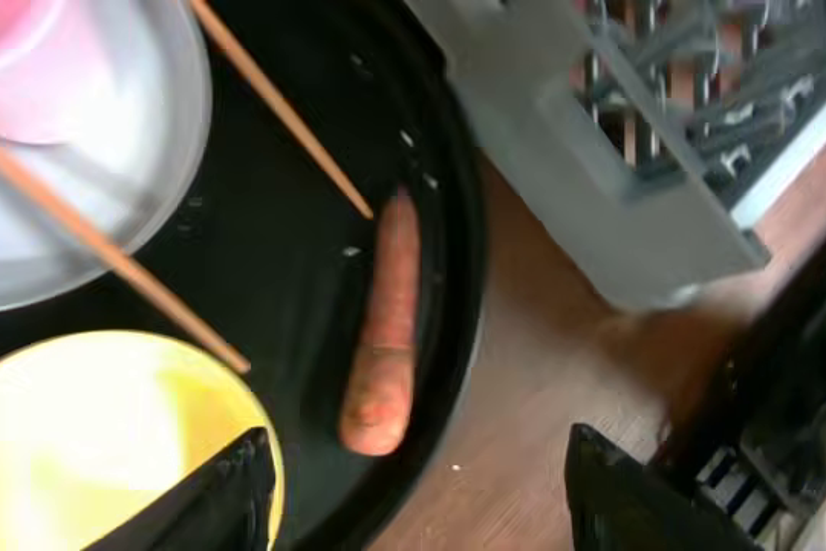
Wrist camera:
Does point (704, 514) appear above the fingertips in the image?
No.
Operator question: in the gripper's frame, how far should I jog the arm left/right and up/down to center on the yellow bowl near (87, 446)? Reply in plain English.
Go 5.6 in to the left and 3.3 in down.
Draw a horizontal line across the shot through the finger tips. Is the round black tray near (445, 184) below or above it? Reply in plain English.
The round black tray near (445, 184) appears above the finger tips in the shot.
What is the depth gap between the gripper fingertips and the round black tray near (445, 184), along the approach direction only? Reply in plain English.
7.1 in in the pointing direction.
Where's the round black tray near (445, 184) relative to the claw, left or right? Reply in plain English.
Going by the photo, right.
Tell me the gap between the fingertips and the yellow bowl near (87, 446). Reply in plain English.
7.3 in away.
